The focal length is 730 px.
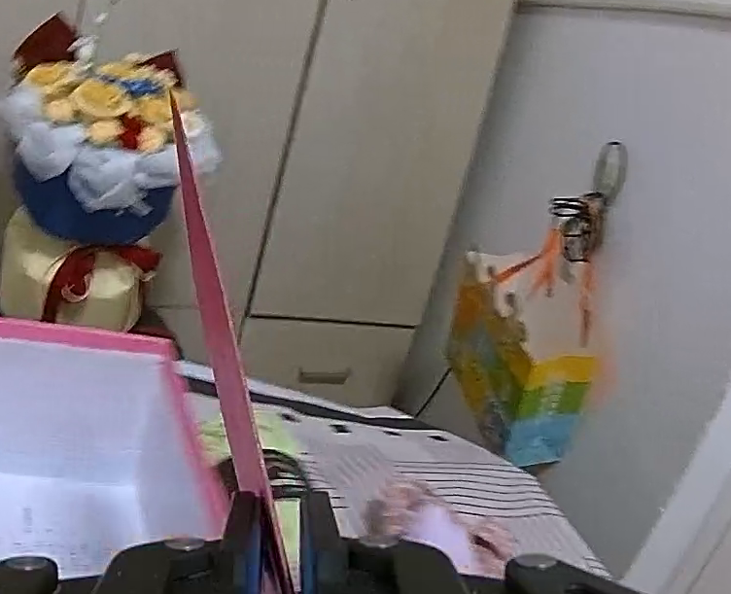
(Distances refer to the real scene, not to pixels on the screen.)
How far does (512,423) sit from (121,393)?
2.099 feet

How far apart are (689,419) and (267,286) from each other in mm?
703

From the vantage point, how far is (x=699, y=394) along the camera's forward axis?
2.618 ft

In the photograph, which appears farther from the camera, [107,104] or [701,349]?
[701,349]

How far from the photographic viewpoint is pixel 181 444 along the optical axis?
35.5cm

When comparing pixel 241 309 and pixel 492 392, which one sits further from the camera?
pixel 241 309

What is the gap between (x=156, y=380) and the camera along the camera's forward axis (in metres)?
0.412

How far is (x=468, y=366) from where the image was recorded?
1.074 m

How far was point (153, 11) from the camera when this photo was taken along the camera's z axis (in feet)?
3.087

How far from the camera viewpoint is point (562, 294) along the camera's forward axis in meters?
0.972

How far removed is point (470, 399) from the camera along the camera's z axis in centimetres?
107.3

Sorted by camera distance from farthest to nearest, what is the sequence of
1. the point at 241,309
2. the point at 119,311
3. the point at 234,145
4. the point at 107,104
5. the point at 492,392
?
the point at 241,309, the point at 234,145, the point at 492,392, the point at 119,311, the point at 107,104

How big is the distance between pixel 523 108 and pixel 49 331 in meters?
1.013

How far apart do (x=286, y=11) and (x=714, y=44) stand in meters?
0.613

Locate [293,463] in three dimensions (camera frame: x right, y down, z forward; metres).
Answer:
(-0.042, 0.099, 0.425)

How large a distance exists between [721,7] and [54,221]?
874 mm

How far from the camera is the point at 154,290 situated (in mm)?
1110

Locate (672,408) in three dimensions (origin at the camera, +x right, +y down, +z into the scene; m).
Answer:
(0.381, 0.131, 0.834)

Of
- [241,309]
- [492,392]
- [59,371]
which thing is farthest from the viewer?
[241,309]

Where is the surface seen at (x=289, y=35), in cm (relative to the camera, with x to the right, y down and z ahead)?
(-10.7, -39.6, 104.6)

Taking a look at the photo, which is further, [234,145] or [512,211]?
[512,211]

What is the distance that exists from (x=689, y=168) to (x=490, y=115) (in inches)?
20.05

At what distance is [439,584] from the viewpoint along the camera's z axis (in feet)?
0.298
